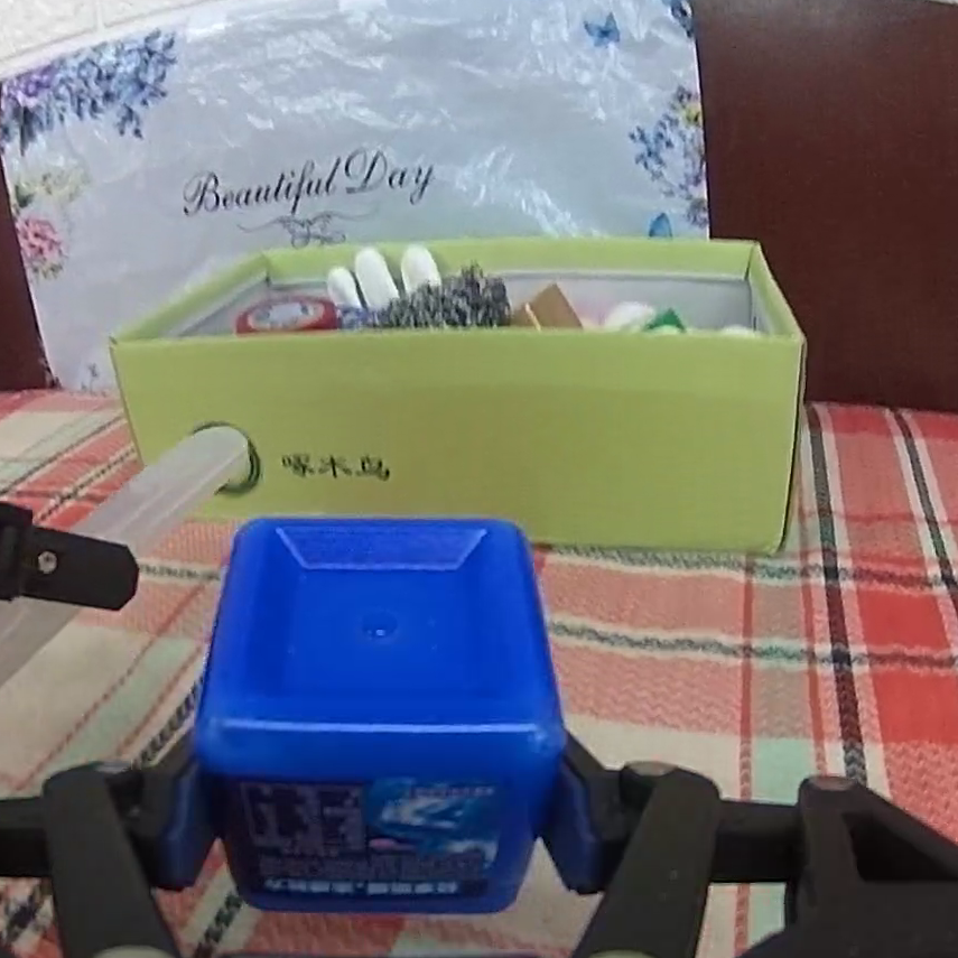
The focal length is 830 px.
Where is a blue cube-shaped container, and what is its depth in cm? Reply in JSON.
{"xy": [375, 740], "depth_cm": 10.0}
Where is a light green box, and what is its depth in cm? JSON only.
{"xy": [662, 442], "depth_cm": 28.6}
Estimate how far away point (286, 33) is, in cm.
44.0
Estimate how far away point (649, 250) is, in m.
0.396
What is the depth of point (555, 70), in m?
0.401
